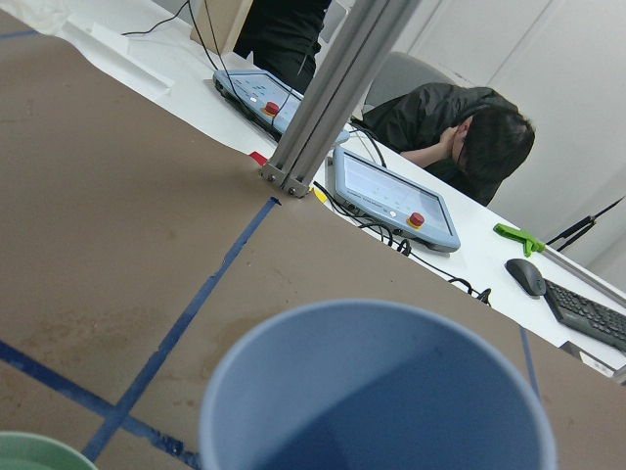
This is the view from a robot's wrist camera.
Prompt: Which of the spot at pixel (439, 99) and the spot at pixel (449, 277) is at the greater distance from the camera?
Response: The spot at pixel (439, 99) is the farther one.

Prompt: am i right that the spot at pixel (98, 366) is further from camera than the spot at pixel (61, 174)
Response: no

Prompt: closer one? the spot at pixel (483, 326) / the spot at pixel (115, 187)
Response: The spot at pixel (115, 187) sits closer.

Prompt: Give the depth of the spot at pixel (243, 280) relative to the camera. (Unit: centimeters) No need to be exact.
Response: Depth: 45cm.

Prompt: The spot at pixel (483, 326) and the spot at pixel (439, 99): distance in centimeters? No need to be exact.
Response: Around 102cm.

